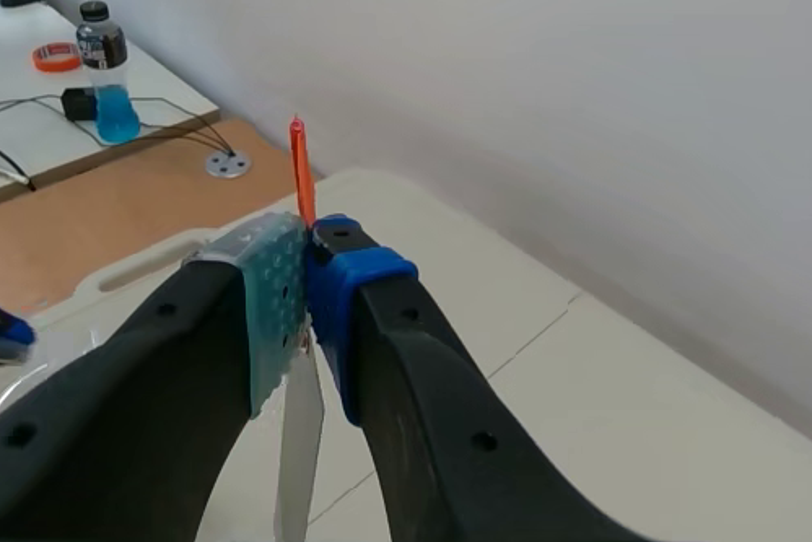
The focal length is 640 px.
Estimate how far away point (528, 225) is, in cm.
77.4
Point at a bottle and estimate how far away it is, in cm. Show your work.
Location: (101, 39)
Edges: (93, 2), (123, 140)
Apparent size = √((123 - 93)² + (140 - 2)²) = 141 px
Actual size ≈ 22.4 cm
Depth = focal length · actual size / apparent size = 640 · 22.4 / 141 = 101.7 cm
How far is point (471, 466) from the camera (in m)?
0.063
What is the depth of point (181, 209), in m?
0.953
